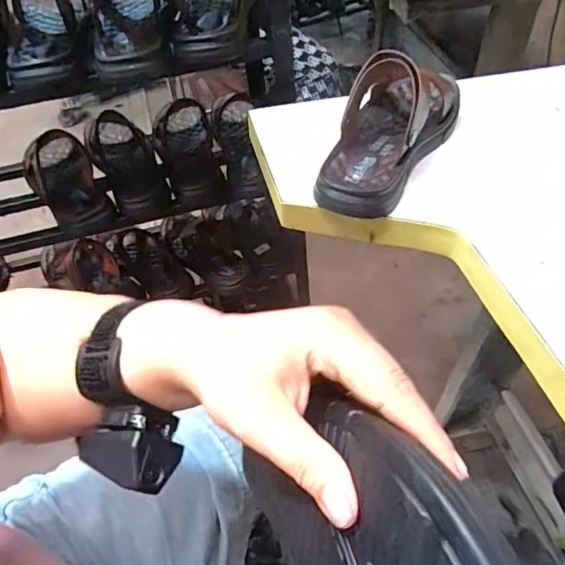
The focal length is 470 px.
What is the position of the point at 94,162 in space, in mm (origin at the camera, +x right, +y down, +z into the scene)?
(-331, -212, 822)

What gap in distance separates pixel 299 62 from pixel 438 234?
955 mm

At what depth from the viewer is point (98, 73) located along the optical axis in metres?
0.558

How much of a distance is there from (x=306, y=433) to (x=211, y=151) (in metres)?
0.706

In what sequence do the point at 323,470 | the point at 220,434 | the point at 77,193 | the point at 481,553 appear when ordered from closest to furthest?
the point at 481,553, the point at 323,470, the point at 220,434, the point at 77,193

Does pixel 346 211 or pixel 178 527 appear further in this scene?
pixel 178 527

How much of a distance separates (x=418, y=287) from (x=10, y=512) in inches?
43.92

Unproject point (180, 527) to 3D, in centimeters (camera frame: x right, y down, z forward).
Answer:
(-11.3, 27.1, 51.5)

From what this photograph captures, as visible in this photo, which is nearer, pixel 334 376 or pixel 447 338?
pixel 334 376

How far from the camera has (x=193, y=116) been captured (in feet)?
2.843

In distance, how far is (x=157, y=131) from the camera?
851 millimetres

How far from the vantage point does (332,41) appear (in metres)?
2.186

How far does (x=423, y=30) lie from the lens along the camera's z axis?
1822mm

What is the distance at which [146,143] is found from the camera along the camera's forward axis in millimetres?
843

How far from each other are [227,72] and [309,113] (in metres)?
0.845

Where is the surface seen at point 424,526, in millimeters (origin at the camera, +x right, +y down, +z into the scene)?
(47, 81, 154)

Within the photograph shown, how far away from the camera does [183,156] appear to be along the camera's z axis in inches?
33.02

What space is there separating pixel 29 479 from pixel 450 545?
0.517 metres

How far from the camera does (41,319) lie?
33.6 cm

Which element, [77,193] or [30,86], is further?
[77,193]

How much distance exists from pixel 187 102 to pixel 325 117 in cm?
27.5

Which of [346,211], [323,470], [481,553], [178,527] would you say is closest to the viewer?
[481,553]

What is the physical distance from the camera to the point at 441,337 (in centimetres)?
131.5
